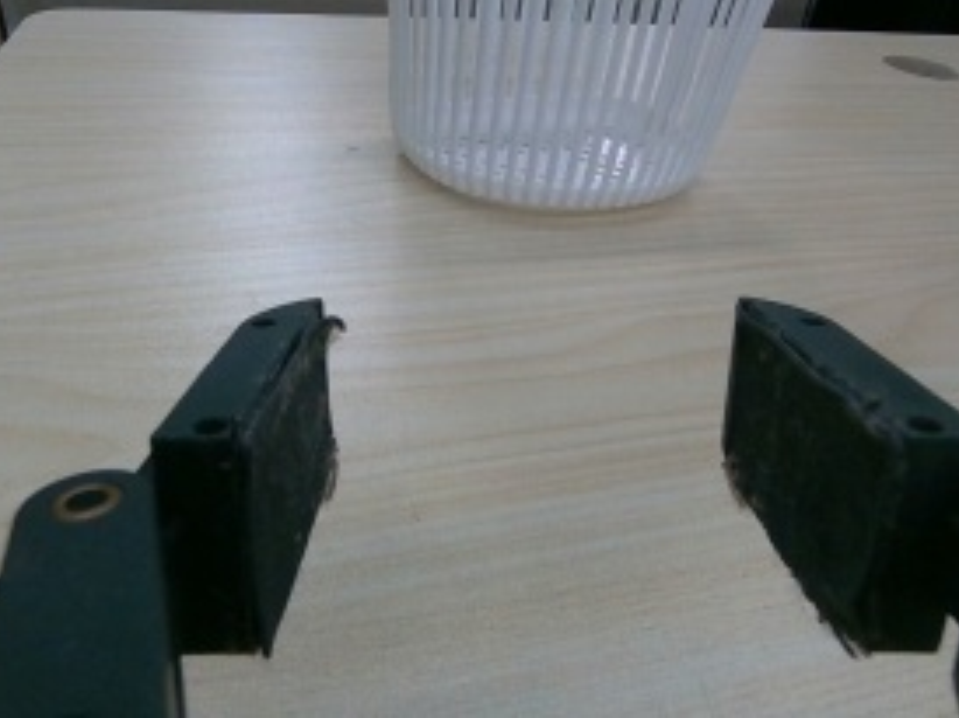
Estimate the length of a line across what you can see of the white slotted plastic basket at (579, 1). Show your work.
Physical size ≈ 12.6 cm
Edges: (393, 43), (754, 43)
Size in the image = 754 - 393 = 361 px
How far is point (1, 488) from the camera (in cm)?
15.3
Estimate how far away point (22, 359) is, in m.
0.184
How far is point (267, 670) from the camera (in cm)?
12.8
